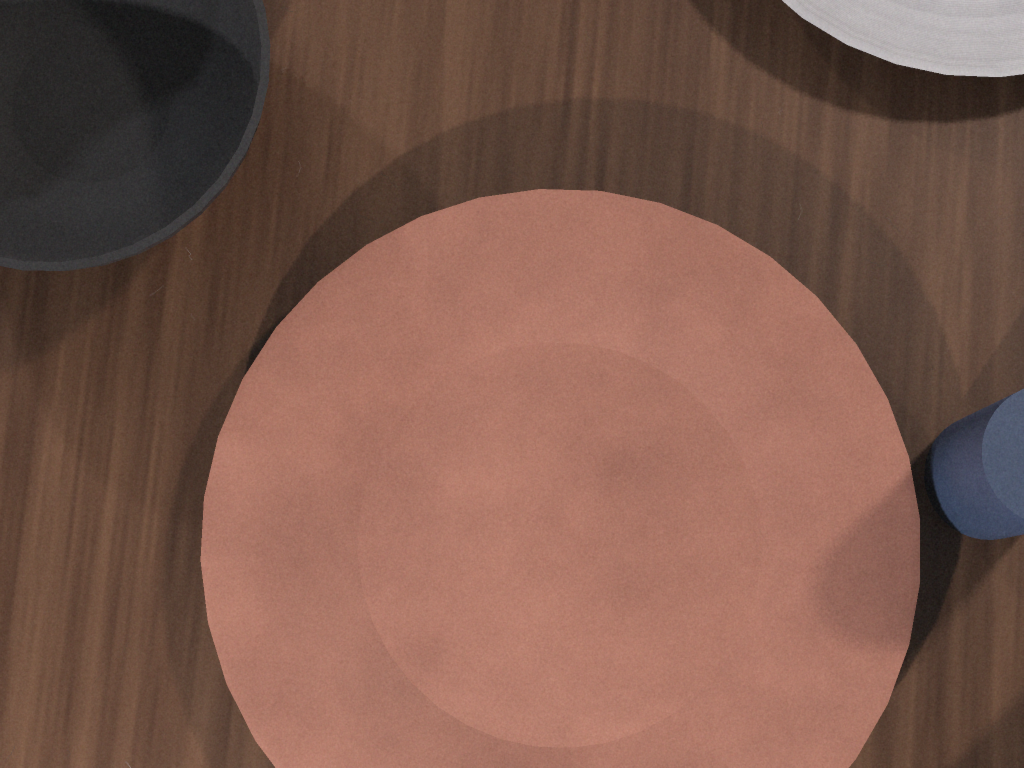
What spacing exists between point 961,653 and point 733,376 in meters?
0.124

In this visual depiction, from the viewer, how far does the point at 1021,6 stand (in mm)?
628

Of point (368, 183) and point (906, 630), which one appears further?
point (368, 183)

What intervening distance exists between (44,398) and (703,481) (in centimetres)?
23.4

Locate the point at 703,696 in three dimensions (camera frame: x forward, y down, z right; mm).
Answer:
(599, 107, 66)

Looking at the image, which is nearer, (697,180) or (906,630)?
(906,630)

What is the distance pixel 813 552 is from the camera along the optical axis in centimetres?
60.1

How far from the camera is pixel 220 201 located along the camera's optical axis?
24.76 inches

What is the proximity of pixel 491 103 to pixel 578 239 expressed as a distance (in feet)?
0.209

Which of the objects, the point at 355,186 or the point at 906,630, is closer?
the point at 906,630

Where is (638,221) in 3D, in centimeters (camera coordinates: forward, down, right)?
(61.0, -5.7, 4.4)

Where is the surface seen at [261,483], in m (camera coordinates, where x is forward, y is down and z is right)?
(0.600, 0.034, -0.086)

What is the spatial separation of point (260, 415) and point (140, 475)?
5.1 cm

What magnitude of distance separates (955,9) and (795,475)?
0.179 m

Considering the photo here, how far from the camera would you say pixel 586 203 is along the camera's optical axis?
610 millimetres

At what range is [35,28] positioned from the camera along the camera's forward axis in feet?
2.075

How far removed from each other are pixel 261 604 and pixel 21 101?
0.664ft

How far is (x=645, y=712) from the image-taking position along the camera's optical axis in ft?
1.965

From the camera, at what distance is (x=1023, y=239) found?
0.627 meters

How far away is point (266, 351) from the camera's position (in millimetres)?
602

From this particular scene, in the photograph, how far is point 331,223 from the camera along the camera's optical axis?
2.059 ft
